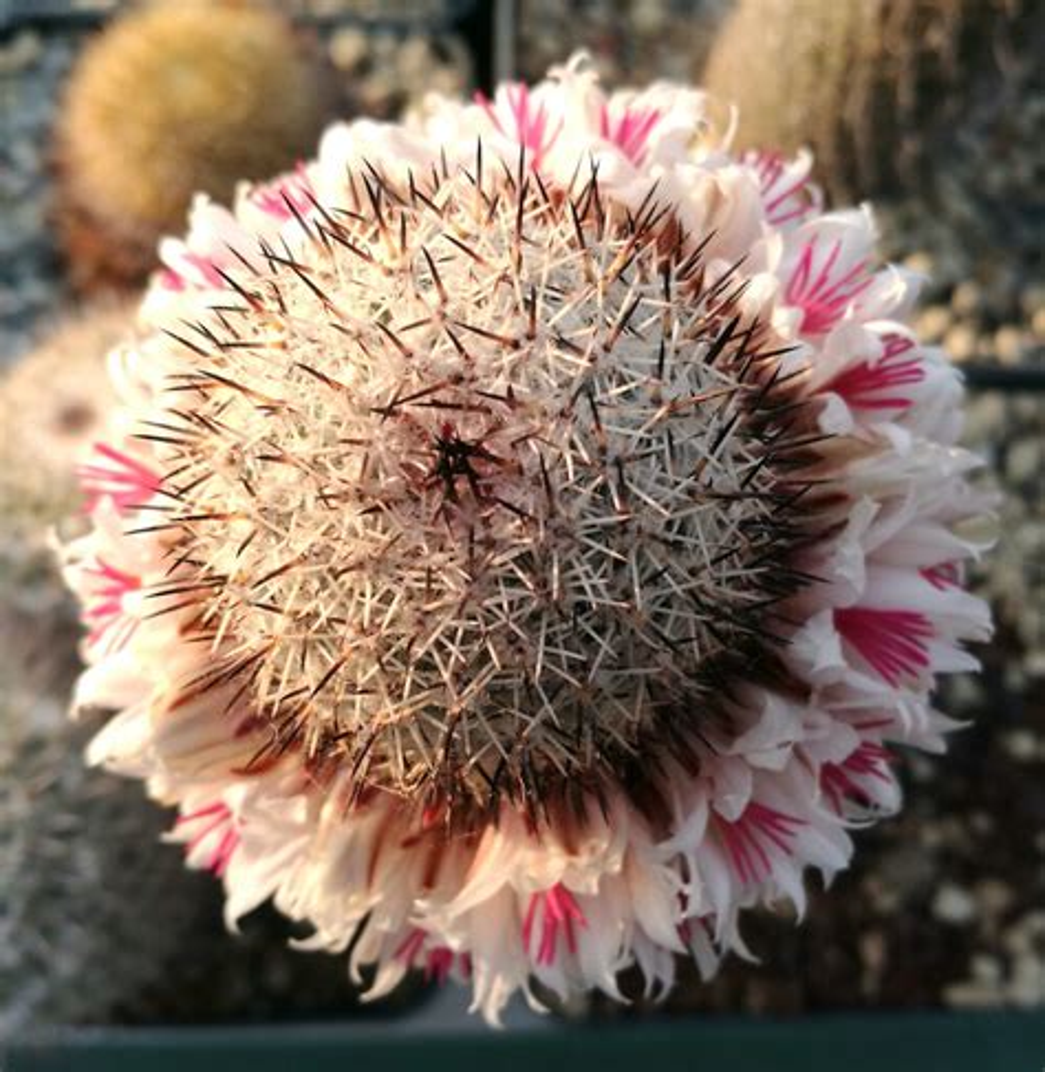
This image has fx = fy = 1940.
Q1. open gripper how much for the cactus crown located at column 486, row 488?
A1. approx. 4.9 centimeters

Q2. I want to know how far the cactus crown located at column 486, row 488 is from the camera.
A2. approx. 14.1 centimeters

